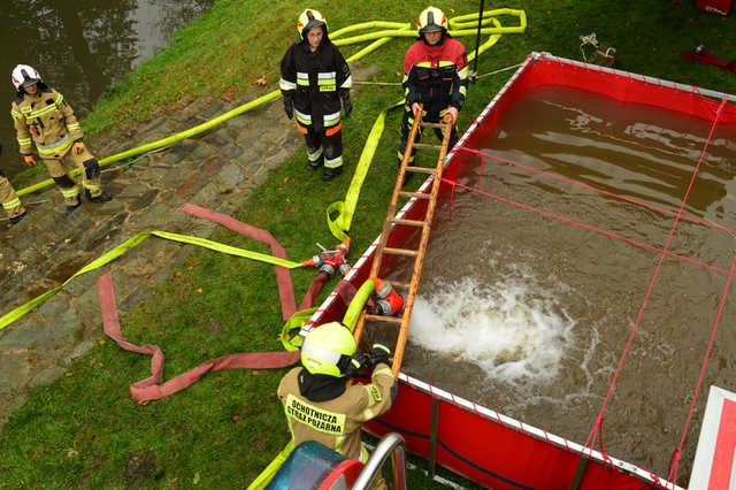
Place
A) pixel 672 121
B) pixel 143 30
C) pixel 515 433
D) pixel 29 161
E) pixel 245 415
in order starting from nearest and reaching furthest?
pixel 515 433
pixel 245 415
pixel 29 161
pixel 672 121
pixel 143 30

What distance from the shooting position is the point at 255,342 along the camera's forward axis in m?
5.11

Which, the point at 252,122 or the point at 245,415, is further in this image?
the point at 252,122

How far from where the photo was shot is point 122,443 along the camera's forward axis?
4.45 m

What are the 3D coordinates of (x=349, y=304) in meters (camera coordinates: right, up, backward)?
(-0.16, -0.50, -4.30)

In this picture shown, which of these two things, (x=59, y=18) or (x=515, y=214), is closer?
(x=515, y=214)

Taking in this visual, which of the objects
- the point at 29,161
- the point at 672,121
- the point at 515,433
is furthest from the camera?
the point at 672,121

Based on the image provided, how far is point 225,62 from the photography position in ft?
29.6

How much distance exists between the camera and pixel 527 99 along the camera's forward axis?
7.72 meters

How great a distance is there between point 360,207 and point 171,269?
2342mm

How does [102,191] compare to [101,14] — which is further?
[101,14]

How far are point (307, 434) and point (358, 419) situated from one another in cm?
38

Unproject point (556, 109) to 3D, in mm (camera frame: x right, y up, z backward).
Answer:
(2798, 2011, -7531)

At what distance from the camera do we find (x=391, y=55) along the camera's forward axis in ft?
28.6

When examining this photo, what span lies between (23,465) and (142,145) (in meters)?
4.59

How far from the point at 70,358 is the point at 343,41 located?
261 inches

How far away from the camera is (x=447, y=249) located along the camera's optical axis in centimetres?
572

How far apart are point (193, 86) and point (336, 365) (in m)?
7.07

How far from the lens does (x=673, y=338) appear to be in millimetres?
4883

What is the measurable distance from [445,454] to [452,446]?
16 centimetres

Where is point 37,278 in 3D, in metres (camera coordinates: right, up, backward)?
(-3.81, -0.39, -5.83)

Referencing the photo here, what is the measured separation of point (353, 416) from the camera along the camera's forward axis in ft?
10.3

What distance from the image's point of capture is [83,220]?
254 inches
